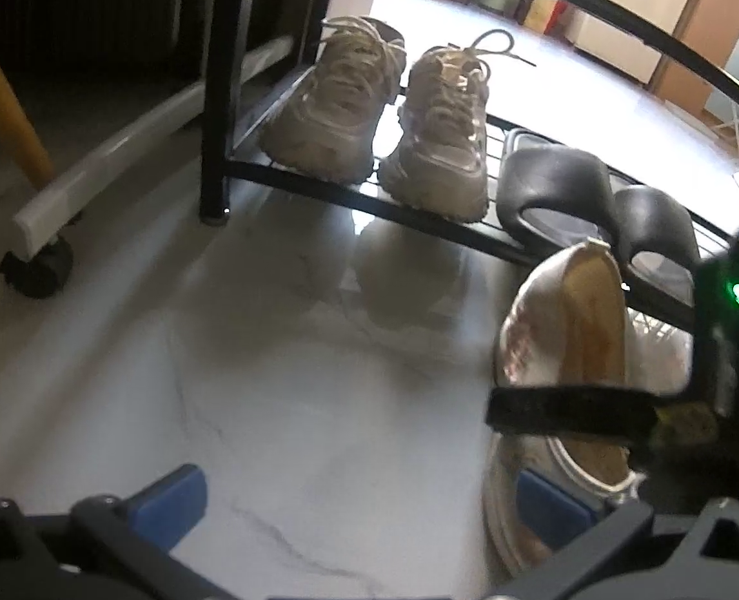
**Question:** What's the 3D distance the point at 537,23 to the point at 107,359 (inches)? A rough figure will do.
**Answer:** They're about 108 in apart.

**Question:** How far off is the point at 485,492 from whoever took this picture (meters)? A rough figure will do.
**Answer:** Around 0.23 m.

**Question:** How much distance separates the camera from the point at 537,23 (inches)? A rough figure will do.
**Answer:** It's 87 in away.

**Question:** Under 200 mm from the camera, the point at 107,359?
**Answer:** no

